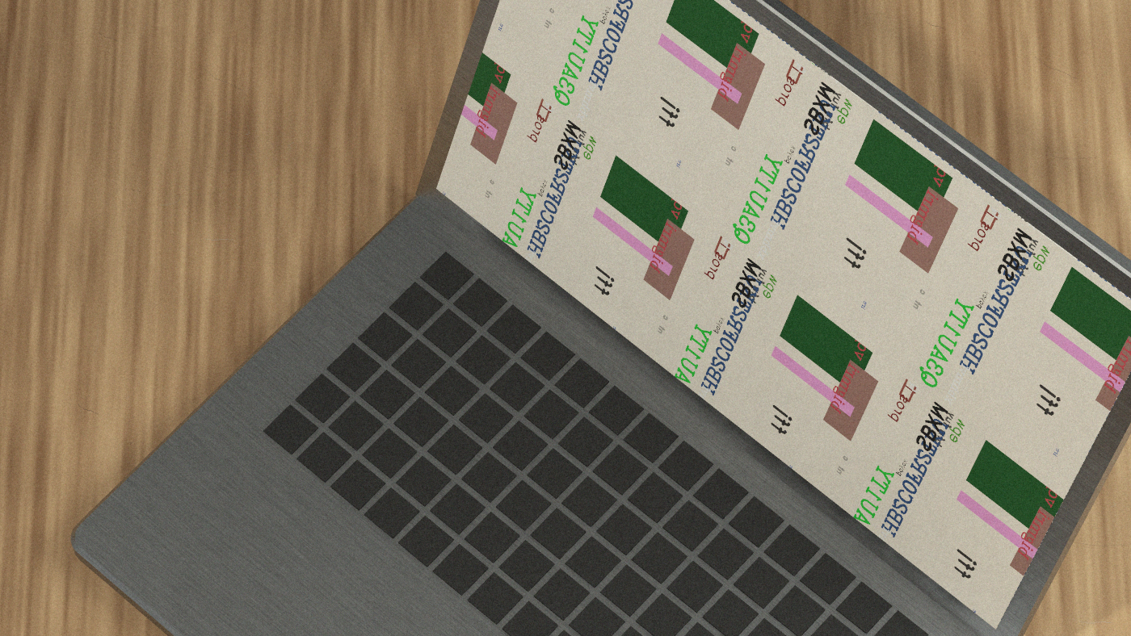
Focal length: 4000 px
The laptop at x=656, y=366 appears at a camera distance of 165 centimetres.
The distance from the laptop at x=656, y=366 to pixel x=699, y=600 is 10 centimetres.
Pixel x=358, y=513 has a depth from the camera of 163 centimetres.
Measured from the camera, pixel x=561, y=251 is 166 centimetres away.
